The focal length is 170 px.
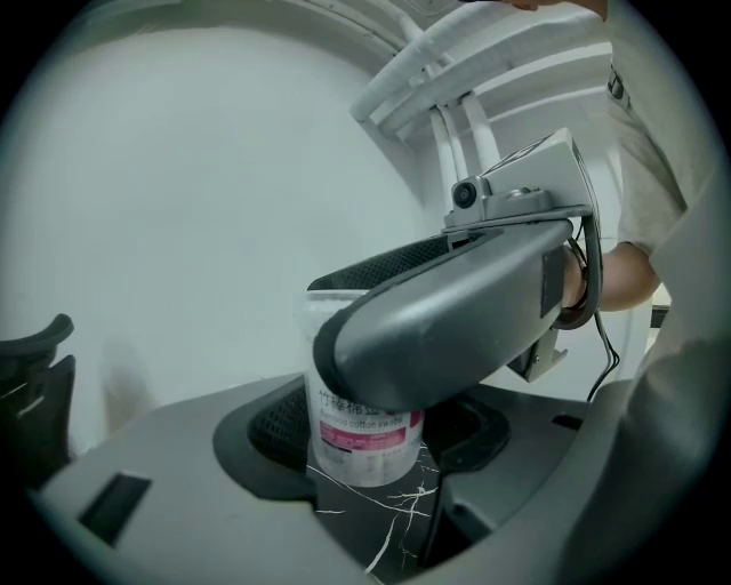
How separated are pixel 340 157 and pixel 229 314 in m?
0.855

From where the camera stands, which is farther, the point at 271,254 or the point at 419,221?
the point at 419,221

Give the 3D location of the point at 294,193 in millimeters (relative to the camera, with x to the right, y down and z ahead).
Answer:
(-283, -391, 607)

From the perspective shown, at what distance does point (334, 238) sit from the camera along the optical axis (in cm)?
71.8

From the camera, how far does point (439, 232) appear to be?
1.035 meters

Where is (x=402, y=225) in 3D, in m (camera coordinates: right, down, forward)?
(0.225, -0.394, 0.981)

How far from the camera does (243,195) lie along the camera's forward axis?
49.7cm

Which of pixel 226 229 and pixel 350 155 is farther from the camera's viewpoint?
pixel 350 155

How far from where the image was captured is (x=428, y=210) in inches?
42.84

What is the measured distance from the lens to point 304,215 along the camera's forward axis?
0.637 m

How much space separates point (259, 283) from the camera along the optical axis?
546 mm

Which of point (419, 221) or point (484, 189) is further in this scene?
point (419, 221)

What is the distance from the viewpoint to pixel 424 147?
104.7cm

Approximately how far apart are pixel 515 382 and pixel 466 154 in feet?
4.509

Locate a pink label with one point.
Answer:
(359,447)

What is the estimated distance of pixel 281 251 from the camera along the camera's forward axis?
1.934 ft

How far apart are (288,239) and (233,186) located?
0.287 m

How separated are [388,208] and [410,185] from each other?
0.326 m
